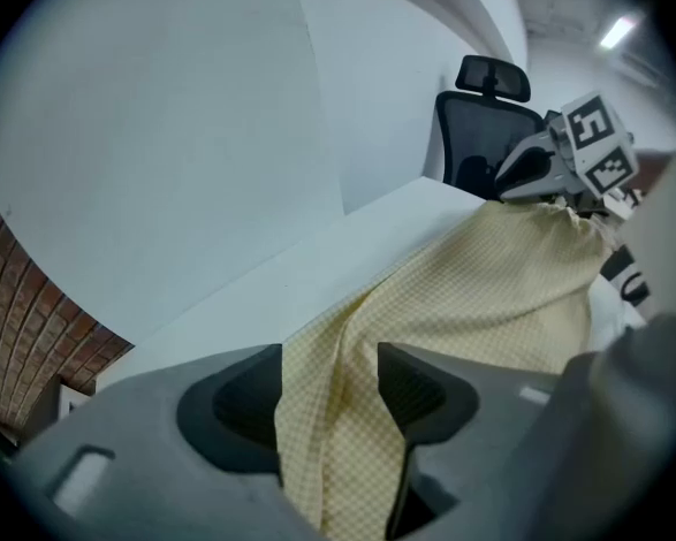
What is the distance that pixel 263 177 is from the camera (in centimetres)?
16.4

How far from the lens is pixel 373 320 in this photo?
157 mm

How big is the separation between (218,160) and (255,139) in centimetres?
4.2

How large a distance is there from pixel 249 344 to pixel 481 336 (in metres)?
0.227

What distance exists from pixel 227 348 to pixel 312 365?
0.106 m

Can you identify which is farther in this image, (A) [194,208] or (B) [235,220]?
(B) [235,220]

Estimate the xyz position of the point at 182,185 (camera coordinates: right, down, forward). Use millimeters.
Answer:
(-146, -78, 117)

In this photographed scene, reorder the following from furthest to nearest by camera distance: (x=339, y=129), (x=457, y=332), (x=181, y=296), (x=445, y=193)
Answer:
(x=339, y=129), (x=445, y=193), (x=181, y=296), (x=457, y=332)

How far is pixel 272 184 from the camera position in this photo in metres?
0.175

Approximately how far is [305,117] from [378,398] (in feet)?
0.925

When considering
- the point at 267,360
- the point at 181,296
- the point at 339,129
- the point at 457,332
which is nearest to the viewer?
the point at 267,360

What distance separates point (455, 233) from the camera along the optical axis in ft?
0.684

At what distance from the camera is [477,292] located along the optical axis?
0.149 meters

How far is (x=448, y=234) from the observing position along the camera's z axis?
0.211 metres

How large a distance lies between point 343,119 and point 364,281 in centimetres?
40.6

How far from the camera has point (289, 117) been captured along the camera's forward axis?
0.142m

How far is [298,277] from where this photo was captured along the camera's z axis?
22.0cm

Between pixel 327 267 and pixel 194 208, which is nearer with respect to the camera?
pixel 194 208

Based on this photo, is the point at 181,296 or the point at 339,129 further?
the point at 339,129

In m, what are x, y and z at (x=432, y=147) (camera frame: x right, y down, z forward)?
(0.423, -0.536, 0.610)

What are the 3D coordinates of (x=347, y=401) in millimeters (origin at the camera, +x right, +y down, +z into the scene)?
(8, 102, 118)

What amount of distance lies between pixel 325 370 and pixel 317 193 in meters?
0.206

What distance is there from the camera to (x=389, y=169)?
0.534 metres
